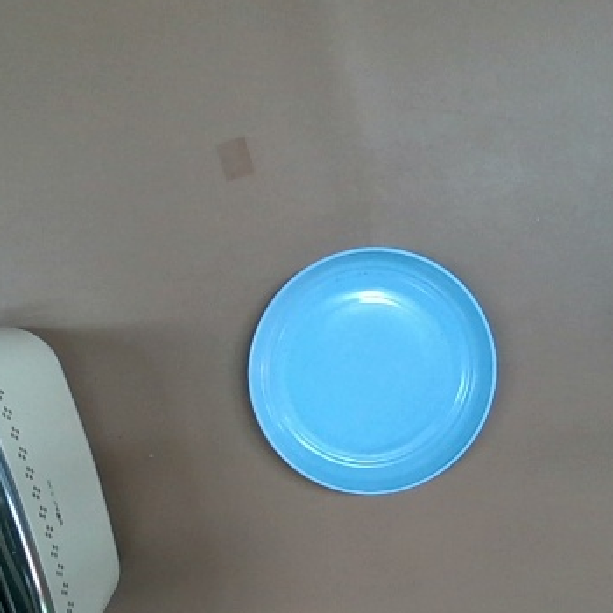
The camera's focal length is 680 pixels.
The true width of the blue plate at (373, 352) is 19.9 centimetres.
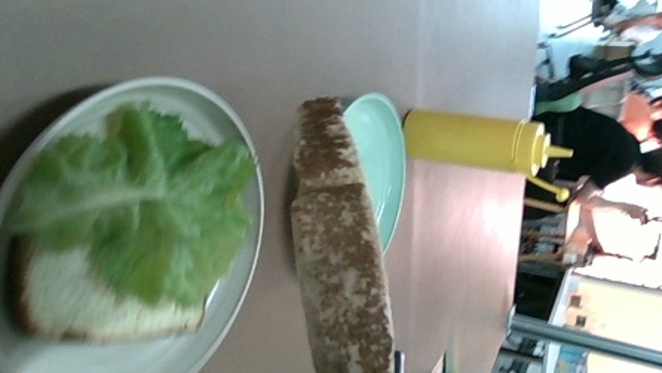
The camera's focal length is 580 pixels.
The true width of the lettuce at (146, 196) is 12.5 centimetres.
